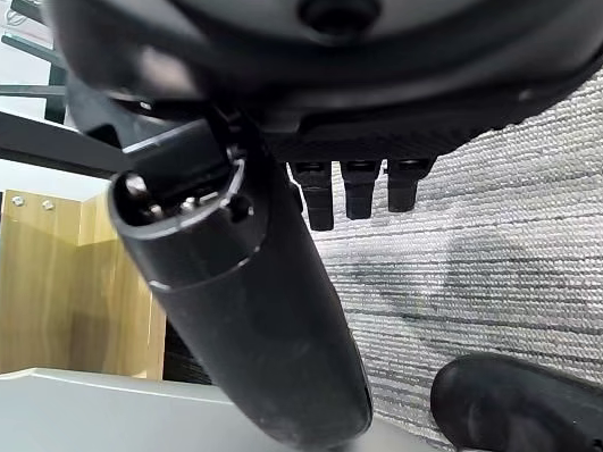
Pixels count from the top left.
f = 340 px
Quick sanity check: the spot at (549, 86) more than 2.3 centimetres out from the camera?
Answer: Yes
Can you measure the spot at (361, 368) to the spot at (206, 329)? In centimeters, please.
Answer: 4.2 centimetres
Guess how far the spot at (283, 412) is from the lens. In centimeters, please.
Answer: 7.4 centimetres
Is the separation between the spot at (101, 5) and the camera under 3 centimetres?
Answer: No
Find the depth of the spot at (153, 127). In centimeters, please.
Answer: 5.7 centimetres
